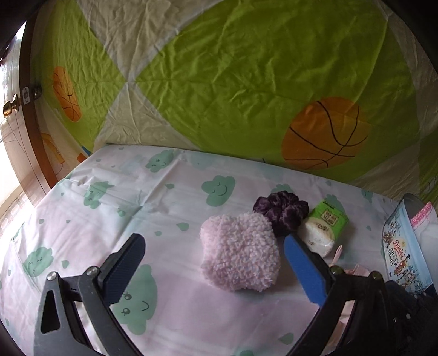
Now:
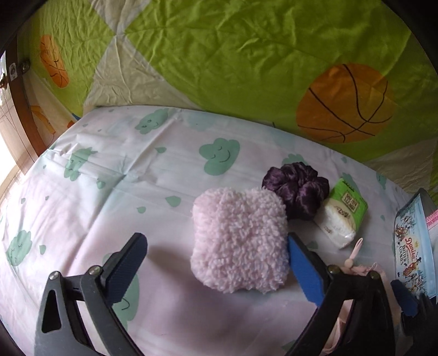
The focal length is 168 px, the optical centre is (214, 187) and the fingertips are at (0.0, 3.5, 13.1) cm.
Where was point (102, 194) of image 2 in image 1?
[123, 220]
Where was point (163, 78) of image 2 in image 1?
[169, 124]
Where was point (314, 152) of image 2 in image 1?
[300, 180]
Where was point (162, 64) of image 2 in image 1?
[168, 112]
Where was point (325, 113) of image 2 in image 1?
[306, 145]
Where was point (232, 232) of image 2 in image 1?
[229, 245]
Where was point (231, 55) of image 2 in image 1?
[224, 105]
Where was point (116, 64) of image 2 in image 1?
[127, 108]
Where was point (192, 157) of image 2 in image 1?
[196, 192]
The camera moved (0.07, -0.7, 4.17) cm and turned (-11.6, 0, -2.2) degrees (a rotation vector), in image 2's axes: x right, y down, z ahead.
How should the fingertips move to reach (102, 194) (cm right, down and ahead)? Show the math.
Match in image 1: (123, 220)
Lens distortion: too large to triangulate
Depth: about 13.8 cm
Right of the camera: about -11.0 cm
Down from the camera: about 0.7 cm
From the fingertips = (right, down, depth) - fingertips = (-11.0, 0.7, 13.8) - (0.0, 3.5, 13.1) = (-11.0, -2.8, 0.7) cm
Would closing now pinch that exact spot? no
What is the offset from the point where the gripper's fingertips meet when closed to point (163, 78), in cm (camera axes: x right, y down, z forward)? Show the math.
Match in image 1: (169, 124)
Lens distortion: too large to triangulate
Depth: about 18.4 cm
Right of the camera: about -6.9 cm
Down from the camera: about -14.7 cm
From the fingertips = (right, down, depth) - fingertips = (-6.9, -14.7, 18.4) - (0.0, 3.5, 13.1) = (-6.9, -18.2, 5.3) cm
Would closing now pinch that exact spot? no
